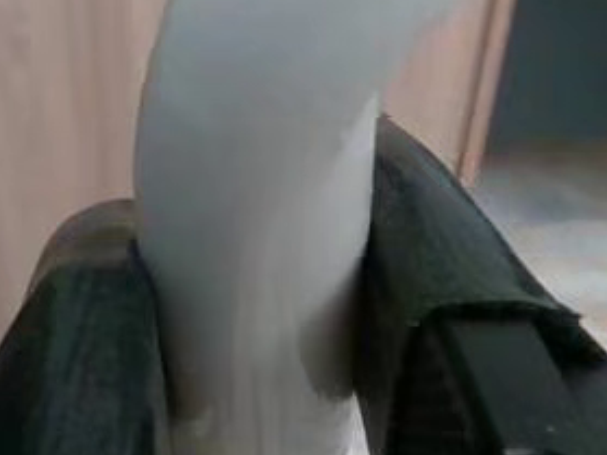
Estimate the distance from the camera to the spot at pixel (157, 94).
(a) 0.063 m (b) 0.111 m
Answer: (a)
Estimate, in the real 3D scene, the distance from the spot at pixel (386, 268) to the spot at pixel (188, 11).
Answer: 0.026 m
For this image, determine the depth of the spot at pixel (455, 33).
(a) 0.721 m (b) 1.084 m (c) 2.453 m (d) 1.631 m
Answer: (a)
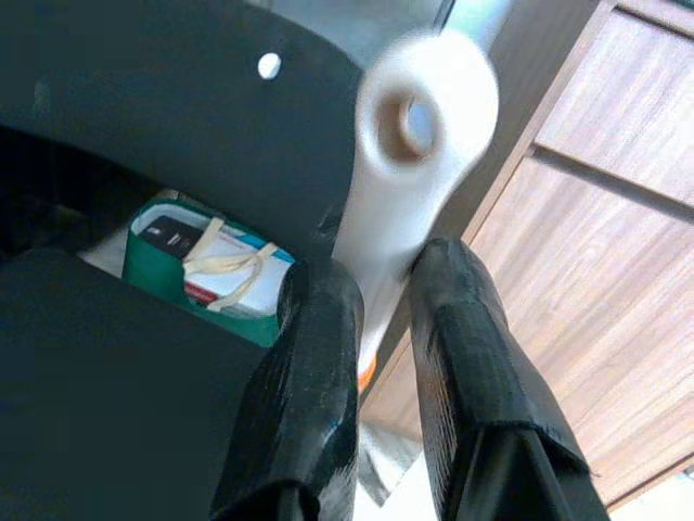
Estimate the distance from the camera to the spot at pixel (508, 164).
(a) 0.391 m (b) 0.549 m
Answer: (b)
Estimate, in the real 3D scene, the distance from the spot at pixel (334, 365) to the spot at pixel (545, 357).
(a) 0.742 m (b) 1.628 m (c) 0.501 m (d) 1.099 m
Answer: (a)
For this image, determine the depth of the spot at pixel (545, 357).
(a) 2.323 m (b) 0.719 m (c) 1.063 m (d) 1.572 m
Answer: (b)
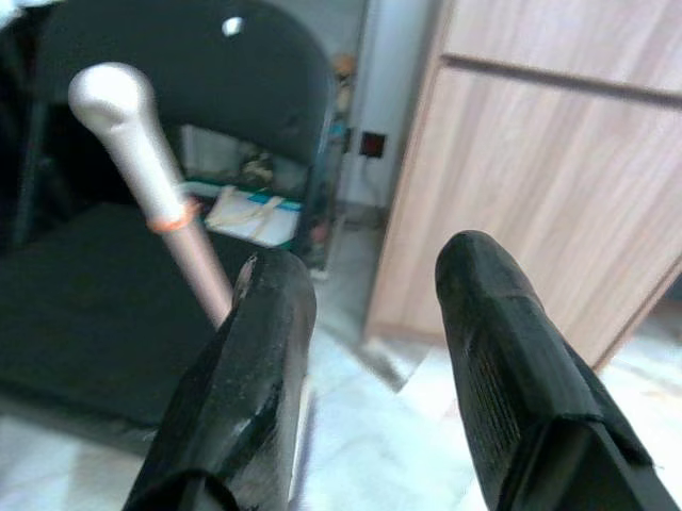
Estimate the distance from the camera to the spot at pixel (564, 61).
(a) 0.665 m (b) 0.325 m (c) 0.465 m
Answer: (a)
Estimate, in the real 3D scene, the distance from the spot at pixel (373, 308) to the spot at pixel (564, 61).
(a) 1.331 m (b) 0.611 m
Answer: (b)
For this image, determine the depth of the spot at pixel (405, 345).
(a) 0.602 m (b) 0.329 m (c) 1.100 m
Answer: (c)
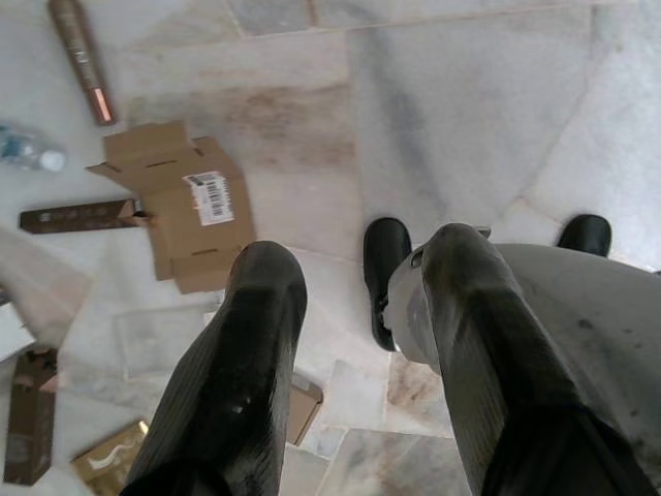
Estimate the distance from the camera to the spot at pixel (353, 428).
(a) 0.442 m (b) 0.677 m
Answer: (b)
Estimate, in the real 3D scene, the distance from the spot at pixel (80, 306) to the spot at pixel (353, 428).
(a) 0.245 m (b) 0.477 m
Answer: (b)
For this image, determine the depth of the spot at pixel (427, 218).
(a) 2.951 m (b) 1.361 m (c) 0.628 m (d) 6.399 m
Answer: (c)
